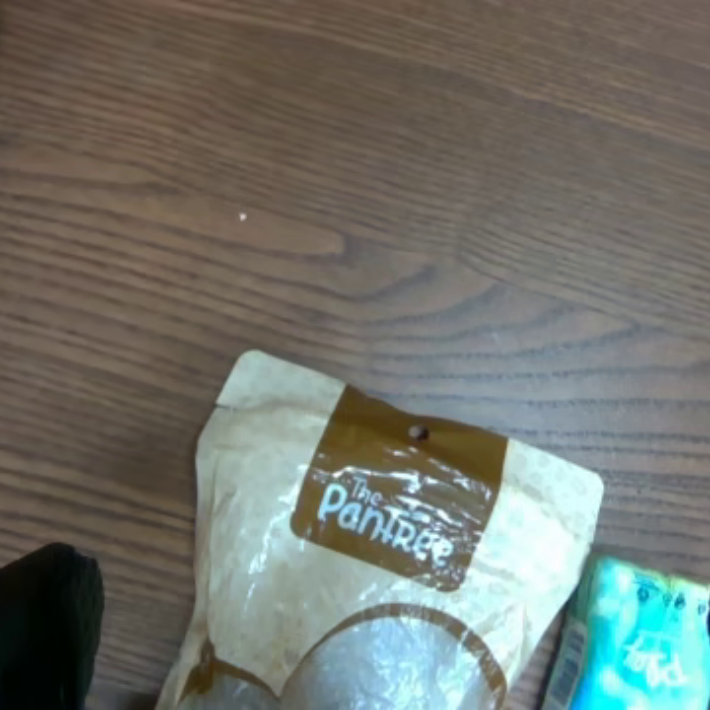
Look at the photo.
Operator: how far ahead of the gripper tips is the brown Pantree pouch along its axis
Reply in plain English.
Robot: Along where the gripper points, the separation between its tips and the brown Pantree pouch is 11 cm.
Operator: Which way must you shift to be aligned with the small teal packet: left or right? Reply in plain English.
Robot: To line up with the small teal packet, the gripper must shift right.
Operator: Along the approach direction, how far must the gripper still advance to reach the small teal packet? Reply in plain English.
Robot: Projected onto the approach axis, the distance from the fingertips to the small teal packet comes to 9 cm.
Operator: hand lined up w/ the brown Pantree pouch to within 3.4 cm? Write 1 for yes and 0 for no.
Robot: 0
